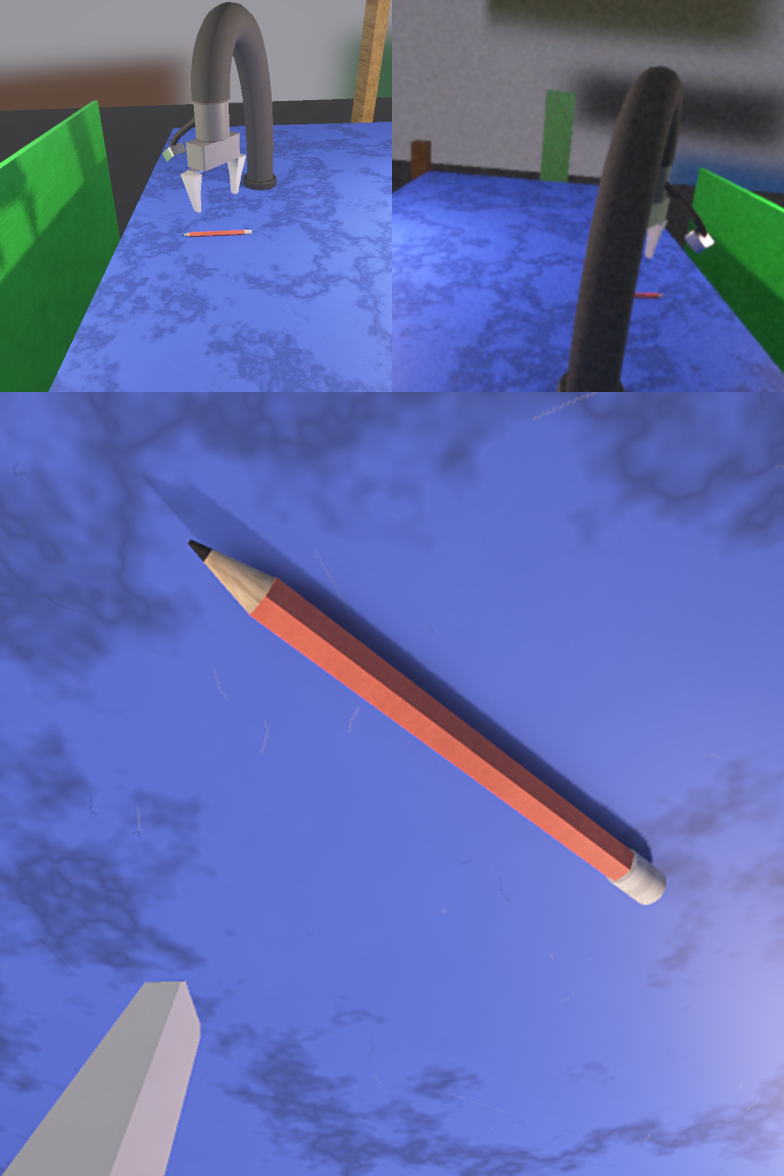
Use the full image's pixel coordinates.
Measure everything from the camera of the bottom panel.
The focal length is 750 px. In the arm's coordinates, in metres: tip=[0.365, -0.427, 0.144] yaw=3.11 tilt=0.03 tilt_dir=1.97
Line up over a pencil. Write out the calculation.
Pencil: pixel (430, 722)
Spot straight below the gripper: (483, 744)
Offset right in the image ≈ -0.012 m
Offset up in the image ≈ 0.009 m
Image right, in the arm's axes = (cos(yaw), sin(yaw)) = (cos(3.11), sin(3.11)) = (-1.000, 0.032)
Image up, in the arm's axes = (-sin(yaw), cos(yaw)) = (-0.032, -1.000)
Move = offset right × image right + offset up × image up = -0.012 × (-1.000, 0.032) + 0.009 × (-0.032, -1.000) = (0.012, -0.009) m
Goal = tip + move = (0.365, -0.427) + (0.012, -0.009) = (0.377, -0.436) m
Length of the move = √(0.012² + (-0.009)²) = 0.015 m
Lined up before the move (within 0.02 m)? 0.015 < 0.02, so yes
